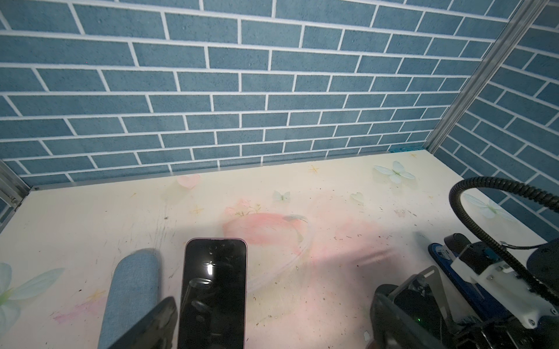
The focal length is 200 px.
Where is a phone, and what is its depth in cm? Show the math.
Pixel: (214, 274)
Edges: (181, 292), (245, 295)
Span in the image = √((245 - 181)² + (295 - 292)²) = 64 px
True span ≈ 7.0 cm
Distance from the camera = focal length · true span / span in the image = 200 · 7.0 / 64 = 21.9 cm
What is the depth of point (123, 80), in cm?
36.3
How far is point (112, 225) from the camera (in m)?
0.38
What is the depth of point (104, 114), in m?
0.39
